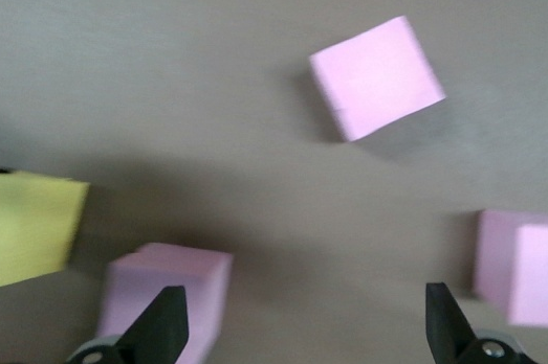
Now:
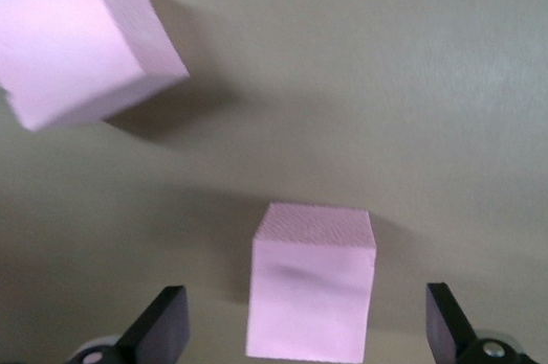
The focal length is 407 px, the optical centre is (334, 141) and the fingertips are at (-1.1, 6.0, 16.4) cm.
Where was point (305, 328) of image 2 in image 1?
out of view
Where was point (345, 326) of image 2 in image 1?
out of view
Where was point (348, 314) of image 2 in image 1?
out of view
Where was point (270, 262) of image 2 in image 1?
[532, 244]
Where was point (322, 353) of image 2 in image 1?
out of view
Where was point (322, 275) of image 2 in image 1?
out of view
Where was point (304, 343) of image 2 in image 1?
out of view
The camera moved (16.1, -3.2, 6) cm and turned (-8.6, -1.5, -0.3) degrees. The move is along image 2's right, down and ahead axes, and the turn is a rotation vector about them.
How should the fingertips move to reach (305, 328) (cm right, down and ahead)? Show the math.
Match in image 1: out of view, so can't triangulate
Depth ≈ 20.2 cm
Right of the camera = (x − centre x) × depth ÷ focal length = (305 − 334) × 20.2 ÷ 407 = -1.4 cm
Down from the camera = (y − centre y) × depth ÷ focal length = (328 − 141) × 20.2 ÷ 407 = 9.3 cm
From the fingertips = (right, down, depth) − fingertips = (-1.4, 9.3, 20.2) − (-1.1, 6.0, 16.4) = (-0.3, 3.3, 3.8) cm
Would closing now pinch that exact spot? no
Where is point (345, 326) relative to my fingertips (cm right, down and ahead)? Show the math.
Match in image 1: out of view, so can't triangulate
Depth ≈ 20.1 cm
Right of the camera = (x − centre x) × depth ÷ focal length = (345 − 334) × 20.1 ÷ 407 = 0.5 cm
Down from the camera = (y − centre y) × depth ÷ focal length = (326 − 141) × 20.1 ÷ 407 = 9.1 cm
From the fingertips = (right, down, depth) − fingertips = (0.5, 9.1, 20.1) − (-1.1, 6.0, 16.4) = (1.6, 3.1, 3.7) cm
Would closing now pinch that exact spot? no
